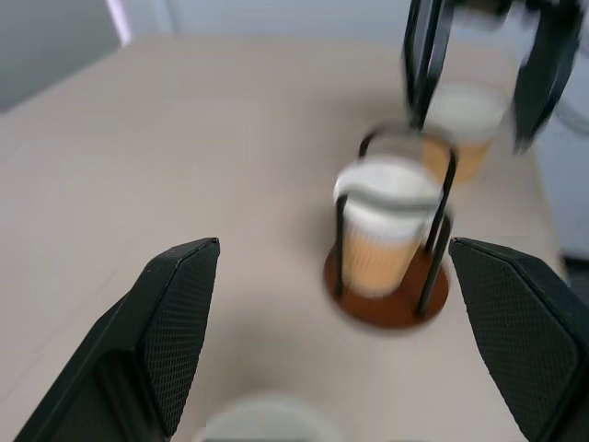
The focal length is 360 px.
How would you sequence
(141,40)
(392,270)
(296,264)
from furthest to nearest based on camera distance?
(141,40), (296,264), (392,270)

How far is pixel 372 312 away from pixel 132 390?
0.797 ft

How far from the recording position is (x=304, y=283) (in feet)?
1.024

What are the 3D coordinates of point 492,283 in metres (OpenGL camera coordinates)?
(0.045, -0.014, -0.082)

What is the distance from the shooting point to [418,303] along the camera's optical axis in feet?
0.893

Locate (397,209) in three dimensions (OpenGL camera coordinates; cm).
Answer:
(6.0, 0.8, -21.4)

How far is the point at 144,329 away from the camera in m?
0.061

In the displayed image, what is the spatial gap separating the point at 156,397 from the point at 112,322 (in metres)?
0.015

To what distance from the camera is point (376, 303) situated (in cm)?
28.9

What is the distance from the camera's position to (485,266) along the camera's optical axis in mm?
85

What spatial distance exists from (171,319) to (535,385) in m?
0.070

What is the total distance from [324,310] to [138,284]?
0.237 m

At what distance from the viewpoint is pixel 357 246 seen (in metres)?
0.249

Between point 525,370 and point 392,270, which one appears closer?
point 525,370

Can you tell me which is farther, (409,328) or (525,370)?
(409,328)

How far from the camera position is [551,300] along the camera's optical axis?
0.212 ft

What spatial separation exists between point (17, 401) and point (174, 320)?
286mm

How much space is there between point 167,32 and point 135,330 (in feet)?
3.112

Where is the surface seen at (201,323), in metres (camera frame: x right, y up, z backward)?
(-0.023, -0.024, -0.087)

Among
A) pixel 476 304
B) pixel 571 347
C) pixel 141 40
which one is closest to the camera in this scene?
pixel 571 347

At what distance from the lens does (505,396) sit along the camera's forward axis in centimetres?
7.6

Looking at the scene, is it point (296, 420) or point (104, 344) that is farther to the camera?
point (296, 420)

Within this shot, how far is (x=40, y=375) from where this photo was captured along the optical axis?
0.274 meters
